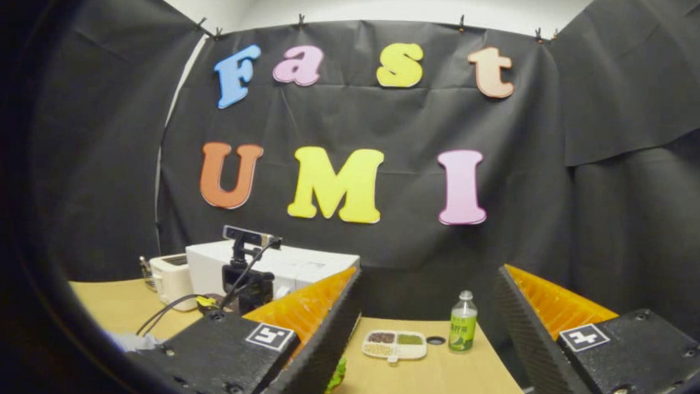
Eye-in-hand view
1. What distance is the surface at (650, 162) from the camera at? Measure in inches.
13.0 in, roughly.
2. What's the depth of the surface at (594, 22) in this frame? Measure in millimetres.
Looks like 434 mm.
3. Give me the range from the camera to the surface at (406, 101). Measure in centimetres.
94.8 cm from the camera.
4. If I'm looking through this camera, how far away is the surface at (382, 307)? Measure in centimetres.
Looks like 89.0 cm.
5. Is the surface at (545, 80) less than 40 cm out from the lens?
No.
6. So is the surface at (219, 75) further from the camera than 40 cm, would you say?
Yes.
